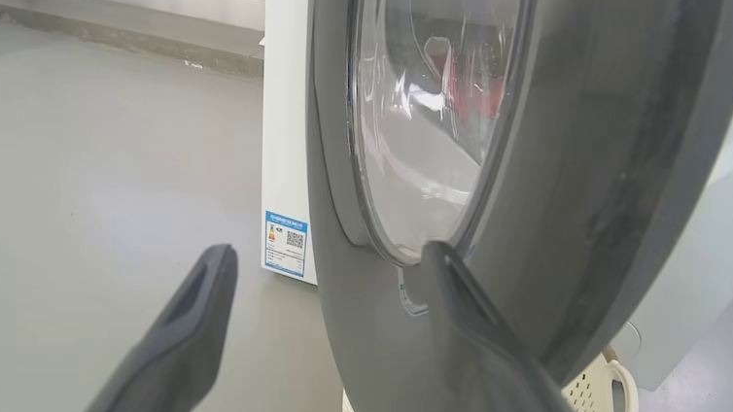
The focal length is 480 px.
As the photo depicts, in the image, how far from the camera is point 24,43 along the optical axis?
1.52m

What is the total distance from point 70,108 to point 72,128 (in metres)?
0.12

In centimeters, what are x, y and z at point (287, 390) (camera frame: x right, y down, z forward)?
(-10.4, 24.5, 61.7)

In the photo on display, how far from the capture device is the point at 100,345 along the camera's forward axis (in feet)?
2.05

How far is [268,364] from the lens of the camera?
642 mm

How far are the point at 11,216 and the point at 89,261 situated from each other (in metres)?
0.21

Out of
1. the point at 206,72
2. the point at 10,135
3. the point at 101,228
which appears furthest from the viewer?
the point at 206,72

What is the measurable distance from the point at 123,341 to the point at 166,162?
49.3 cm

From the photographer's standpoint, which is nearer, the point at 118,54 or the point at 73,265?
the point at 73,265

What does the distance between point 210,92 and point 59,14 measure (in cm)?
62.1

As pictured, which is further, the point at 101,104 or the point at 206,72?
the point at 206,72

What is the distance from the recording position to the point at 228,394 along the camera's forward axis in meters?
0.60

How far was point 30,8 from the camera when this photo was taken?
1469 millimetres

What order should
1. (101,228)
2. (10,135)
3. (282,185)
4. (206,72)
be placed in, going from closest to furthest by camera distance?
(282,185) → (101,228) → (10,135) → (206,72)

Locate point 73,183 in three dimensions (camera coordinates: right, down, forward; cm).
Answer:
(-59.3, -4.6, 91.5)

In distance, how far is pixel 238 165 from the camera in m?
1.06

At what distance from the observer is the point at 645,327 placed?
24.50 inches

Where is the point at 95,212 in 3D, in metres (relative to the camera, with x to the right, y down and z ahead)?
(-0.509, 0.013, 0.855)

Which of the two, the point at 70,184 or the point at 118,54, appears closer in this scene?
the point at 70,184

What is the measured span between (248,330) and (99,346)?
0.20 m

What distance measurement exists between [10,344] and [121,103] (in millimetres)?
799

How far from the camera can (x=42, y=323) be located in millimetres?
638

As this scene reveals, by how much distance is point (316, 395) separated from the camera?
2.024 ft
